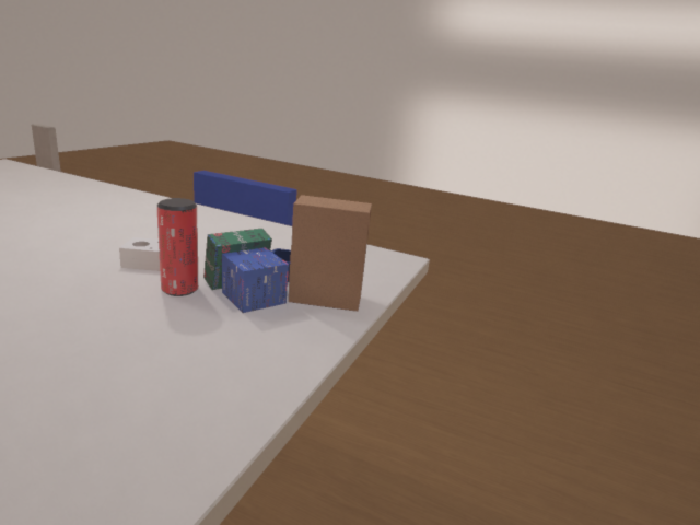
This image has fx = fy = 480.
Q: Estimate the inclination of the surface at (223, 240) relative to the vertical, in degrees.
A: 75
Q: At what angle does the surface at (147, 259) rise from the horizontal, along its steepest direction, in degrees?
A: 90
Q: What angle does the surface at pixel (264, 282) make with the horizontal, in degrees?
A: 90
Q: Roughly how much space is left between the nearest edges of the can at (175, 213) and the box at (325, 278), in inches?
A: 5
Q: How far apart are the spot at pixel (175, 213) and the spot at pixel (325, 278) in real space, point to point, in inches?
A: 9
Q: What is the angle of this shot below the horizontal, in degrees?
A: 21
